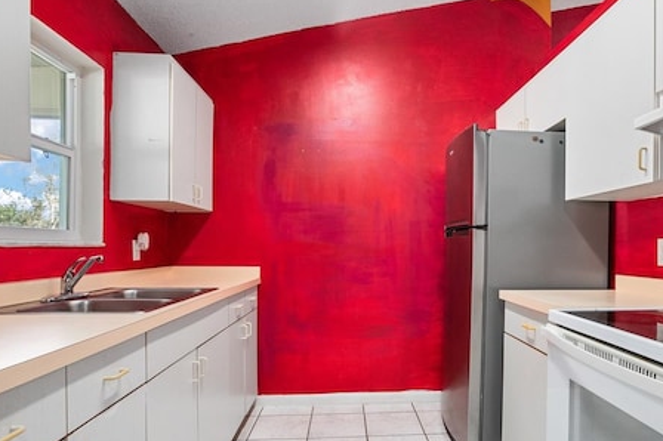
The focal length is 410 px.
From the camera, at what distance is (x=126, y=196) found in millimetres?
2409

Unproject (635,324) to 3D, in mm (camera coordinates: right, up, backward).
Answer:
(813, -278, -989)

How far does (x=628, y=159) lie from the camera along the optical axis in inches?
56.6

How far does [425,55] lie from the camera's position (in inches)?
119

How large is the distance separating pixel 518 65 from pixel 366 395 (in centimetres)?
265

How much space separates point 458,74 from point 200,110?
1.79 metres

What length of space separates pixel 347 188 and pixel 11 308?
1.95 metres

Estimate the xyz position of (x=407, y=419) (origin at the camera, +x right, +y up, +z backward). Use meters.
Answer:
(0.51, -1.32, -2.58)

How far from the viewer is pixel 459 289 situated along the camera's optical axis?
2.22 m

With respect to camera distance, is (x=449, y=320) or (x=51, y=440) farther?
(x=449, y=320)

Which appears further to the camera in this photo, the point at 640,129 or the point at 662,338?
the point at 640,129

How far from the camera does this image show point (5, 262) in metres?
1.69

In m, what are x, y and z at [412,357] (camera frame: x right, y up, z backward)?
(0.59, -1.00, -2.87)

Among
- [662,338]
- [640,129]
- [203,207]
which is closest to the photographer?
[662,338]

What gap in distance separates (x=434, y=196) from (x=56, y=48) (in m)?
2.23

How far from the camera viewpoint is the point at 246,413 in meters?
2.57

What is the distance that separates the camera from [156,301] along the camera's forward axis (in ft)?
5.74

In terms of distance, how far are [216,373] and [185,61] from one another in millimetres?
2210

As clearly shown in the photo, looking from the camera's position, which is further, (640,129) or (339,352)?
(339,352)

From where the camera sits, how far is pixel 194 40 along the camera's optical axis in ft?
9.86

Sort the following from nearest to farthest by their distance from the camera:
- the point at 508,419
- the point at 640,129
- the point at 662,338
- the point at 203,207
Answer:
the point at 662,338 → the point at 640,129 → the point at 508,419 → the point at 203,207

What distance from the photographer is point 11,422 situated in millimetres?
811

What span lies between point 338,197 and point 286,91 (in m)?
0.84
